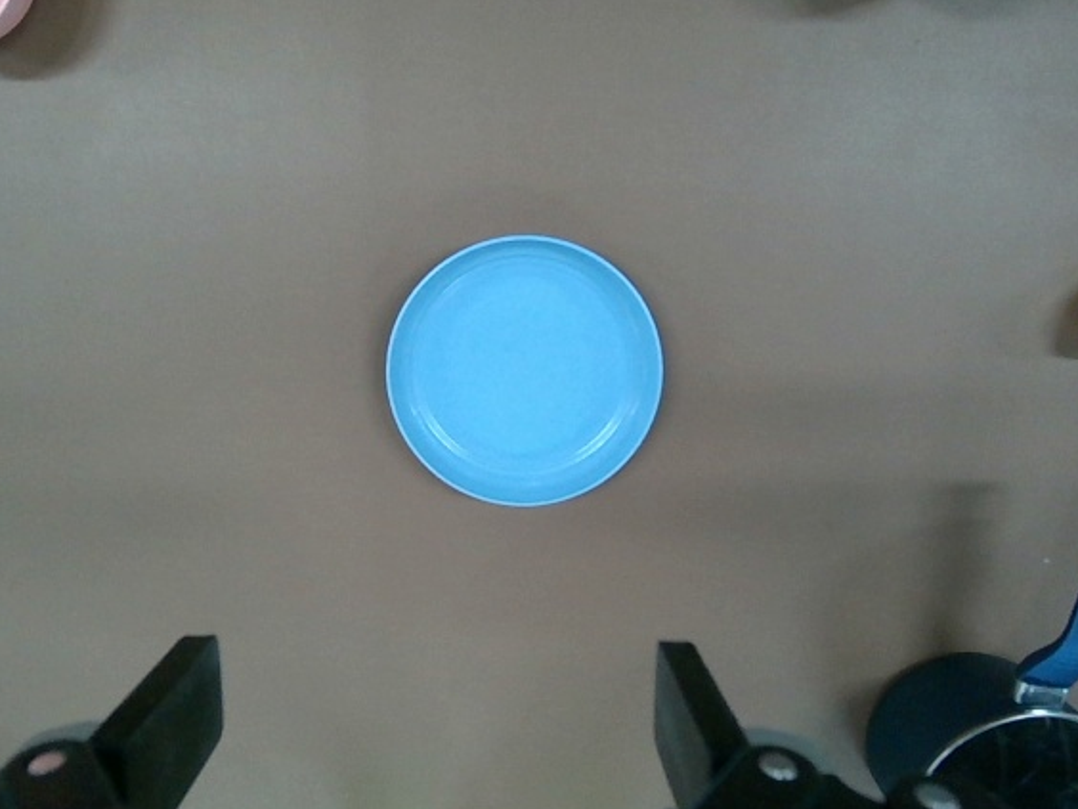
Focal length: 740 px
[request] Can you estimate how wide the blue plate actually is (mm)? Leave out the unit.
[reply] 201
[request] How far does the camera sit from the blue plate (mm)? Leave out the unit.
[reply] 549
